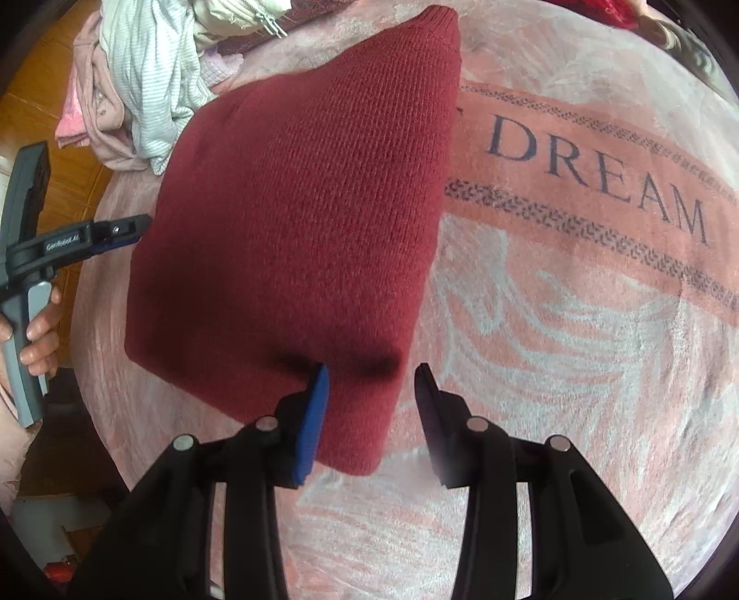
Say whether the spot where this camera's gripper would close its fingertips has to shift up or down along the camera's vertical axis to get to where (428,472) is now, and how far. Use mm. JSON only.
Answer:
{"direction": "down", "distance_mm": 66}

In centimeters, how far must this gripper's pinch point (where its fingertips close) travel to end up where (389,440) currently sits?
5.7

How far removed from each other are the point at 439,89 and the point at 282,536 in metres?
0.342

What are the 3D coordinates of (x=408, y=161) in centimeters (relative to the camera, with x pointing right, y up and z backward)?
(1.8, 6.9, -12.5)

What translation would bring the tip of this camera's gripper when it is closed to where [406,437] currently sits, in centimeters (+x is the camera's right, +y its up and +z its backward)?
(2.0, -4.4, -2.6)

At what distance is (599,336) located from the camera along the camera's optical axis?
12.3 cm

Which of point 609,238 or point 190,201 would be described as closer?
point 609,238

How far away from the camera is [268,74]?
26.4cm

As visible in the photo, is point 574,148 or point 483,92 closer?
point 574,148

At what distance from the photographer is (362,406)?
0.128 m

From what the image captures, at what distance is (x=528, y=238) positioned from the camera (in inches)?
5.69

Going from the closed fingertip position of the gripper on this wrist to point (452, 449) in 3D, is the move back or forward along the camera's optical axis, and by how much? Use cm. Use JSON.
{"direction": "back", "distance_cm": 5.9}

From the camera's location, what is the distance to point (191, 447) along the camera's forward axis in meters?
0.062

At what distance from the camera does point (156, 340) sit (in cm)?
17.0

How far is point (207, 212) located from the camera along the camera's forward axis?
15.5cm

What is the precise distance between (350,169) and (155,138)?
0.355 metres

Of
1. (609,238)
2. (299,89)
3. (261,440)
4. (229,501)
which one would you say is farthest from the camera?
(299,89)

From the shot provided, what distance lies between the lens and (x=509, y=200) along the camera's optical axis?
15.0 cm

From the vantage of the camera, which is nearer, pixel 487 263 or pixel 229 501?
pixel 229 501

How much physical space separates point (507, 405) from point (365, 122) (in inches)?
6.76

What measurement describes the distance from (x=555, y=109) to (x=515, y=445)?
0.240 m

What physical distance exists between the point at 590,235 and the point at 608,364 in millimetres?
77

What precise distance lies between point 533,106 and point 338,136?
6.44 inches

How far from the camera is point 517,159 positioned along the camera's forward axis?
15.2 cm

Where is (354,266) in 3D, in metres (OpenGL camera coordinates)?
(-0.007, 0.016, -0.127)

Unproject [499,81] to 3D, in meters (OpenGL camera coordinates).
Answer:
(0.112, 0.193, -0.171)

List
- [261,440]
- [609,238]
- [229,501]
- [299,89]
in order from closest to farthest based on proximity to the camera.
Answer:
[229,501] → [261,440] → [609,238] → [299,89]
